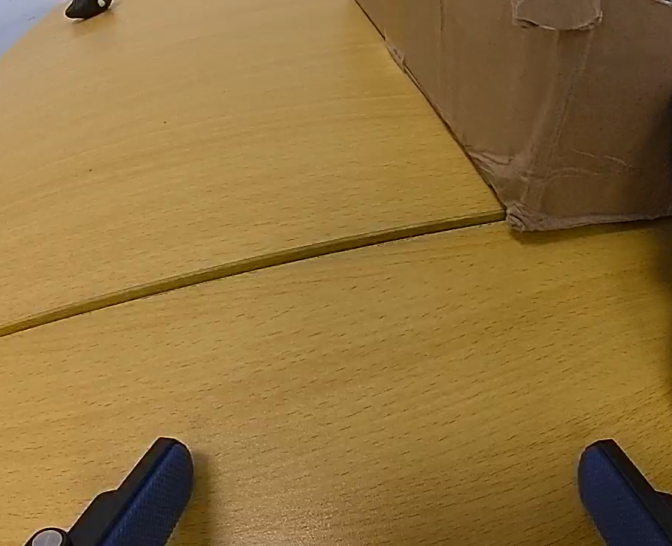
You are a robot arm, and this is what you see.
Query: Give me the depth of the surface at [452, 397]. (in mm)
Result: ~121mm
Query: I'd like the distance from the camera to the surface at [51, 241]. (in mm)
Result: ~179mm
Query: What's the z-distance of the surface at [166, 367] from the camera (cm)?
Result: ~13cm
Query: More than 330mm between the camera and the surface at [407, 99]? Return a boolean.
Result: False
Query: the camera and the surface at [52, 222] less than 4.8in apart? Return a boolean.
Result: False
